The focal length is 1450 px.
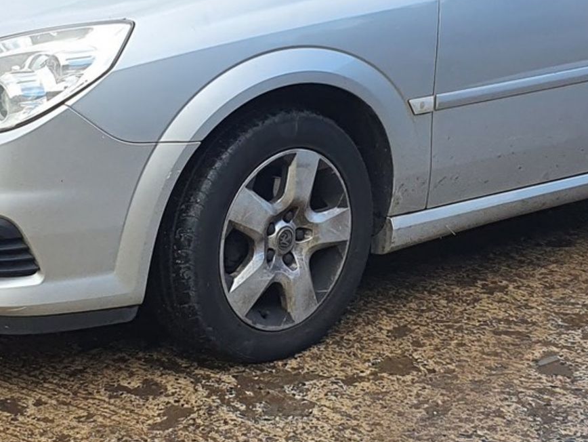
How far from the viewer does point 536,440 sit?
3565 mm

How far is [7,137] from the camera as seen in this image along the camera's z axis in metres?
3.33

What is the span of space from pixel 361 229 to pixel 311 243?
0.17m

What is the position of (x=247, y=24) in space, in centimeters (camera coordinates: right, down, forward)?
(-12, -49, 365)

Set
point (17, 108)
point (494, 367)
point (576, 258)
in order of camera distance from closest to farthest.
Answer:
1. point (17, 108)
2. point (494, 367)
3. point (576, 258)

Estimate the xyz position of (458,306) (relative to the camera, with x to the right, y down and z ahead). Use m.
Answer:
(0.50, 0.26, 4.42)

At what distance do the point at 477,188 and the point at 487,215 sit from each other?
0.37 feet

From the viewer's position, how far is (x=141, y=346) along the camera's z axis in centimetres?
398

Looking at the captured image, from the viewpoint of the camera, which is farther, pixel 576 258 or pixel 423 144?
pixel 576 258

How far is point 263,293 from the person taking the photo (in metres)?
3.89

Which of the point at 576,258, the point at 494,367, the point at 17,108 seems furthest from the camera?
the point at 576,258

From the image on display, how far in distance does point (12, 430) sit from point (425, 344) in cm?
123

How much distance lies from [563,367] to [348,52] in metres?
1.05

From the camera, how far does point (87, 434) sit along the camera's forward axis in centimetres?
347

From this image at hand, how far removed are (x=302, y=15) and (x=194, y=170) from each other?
0.51 meters

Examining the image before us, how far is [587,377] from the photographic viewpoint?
3.94m

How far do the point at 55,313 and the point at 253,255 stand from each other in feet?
1.82

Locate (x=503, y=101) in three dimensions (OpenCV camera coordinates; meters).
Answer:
(0.61, -0.35, 4.22)

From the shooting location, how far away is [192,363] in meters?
3.88

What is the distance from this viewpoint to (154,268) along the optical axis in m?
3.68

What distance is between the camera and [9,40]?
3.43 meters

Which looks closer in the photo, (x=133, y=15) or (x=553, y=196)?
(x=133, y=15)
